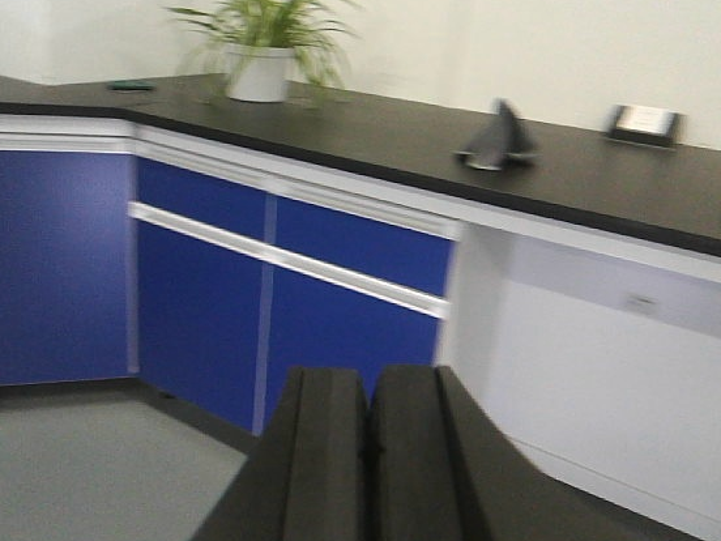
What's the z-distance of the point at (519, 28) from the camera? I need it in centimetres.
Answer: 161.2
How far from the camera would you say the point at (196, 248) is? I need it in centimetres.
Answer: 141.5
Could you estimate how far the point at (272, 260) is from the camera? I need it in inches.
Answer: 51.6
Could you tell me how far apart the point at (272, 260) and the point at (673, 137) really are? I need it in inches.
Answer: 36.2
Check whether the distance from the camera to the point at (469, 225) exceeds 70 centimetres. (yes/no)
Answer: yes
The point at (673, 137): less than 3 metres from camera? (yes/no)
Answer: yes
